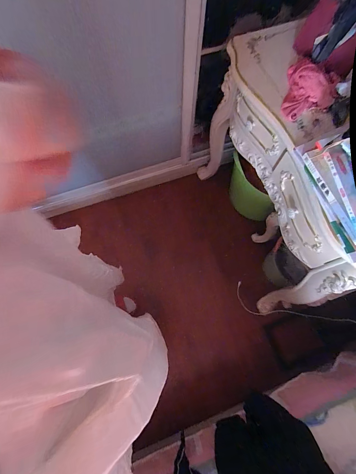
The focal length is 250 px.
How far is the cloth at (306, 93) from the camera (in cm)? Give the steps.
Opposite edges: (298, 58), (298, 118)
Physical size ≈ 15.2 cm
Size in the image = 118 − 58 = 60 px
Distance from the camera = focal length × physical size ÷ size in the image = 250 × 15.2 ÷ 60 = 63.3 cm
